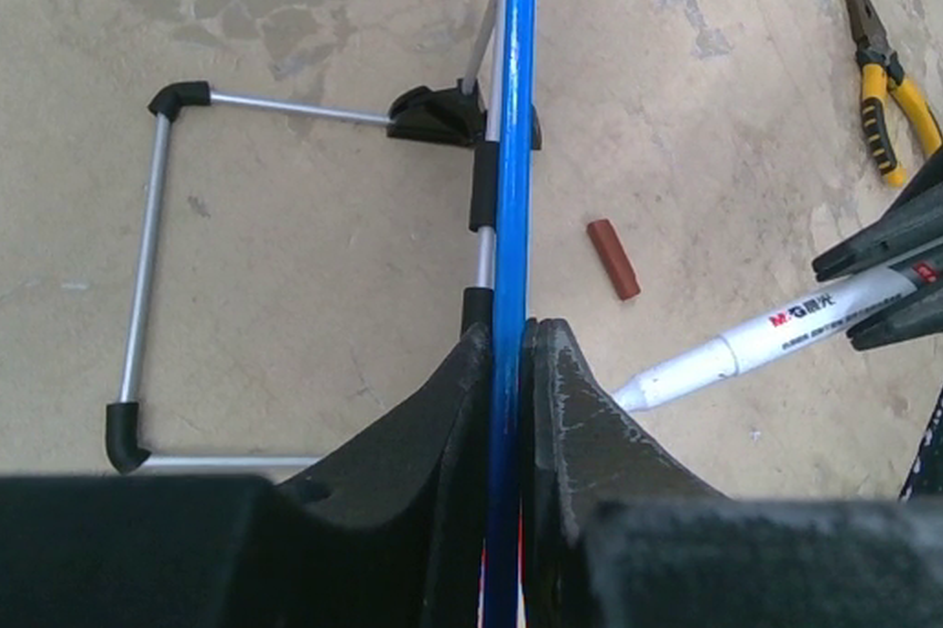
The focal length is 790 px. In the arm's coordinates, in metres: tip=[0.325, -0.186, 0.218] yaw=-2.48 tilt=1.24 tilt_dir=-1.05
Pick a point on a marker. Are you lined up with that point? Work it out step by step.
Marker: at (856, 297)
Where the gripper would land, going straight down: (350, 428)
Gap right in the picture ≈ 0.068 m
Gap up in the picture ≈ 0.011 m
Picture right, in the arm's axes = (cos(yaw), sin(yaw)) = (cos(-2.48), sin(-2.48)) = (-0.789, -0.614)
Picture up, in the arm's axes = (-sin(yaw), cos(yaw)) = (0.614, -0.789)
Move = gap right × picture right + gap up × picture up = 0.068 × (-0.789, -0.614) + 0.011 × (0.614, -0.789) = (-0.047, -0.050) m
Target = tip + move = (0.325, -0.186) + (-0.047, -0.050) = (0.278, -0.236) m
Length of the move = √((-0.047)² + (-0.050)²) = 0.069 m
Lined up (within 0.02 m)? 0.069 ≥ 0.02, so no
